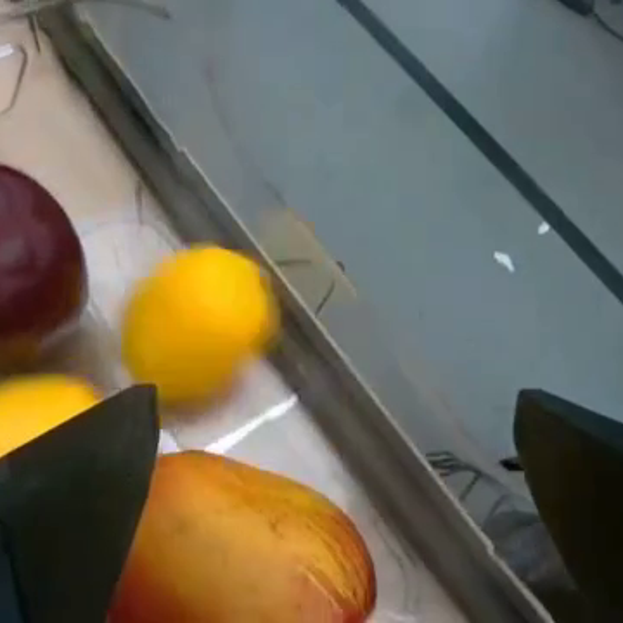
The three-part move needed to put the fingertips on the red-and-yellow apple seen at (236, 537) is 25 mm left, 56 mm down and 27 mm forward.
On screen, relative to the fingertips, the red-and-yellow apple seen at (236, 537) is lower.
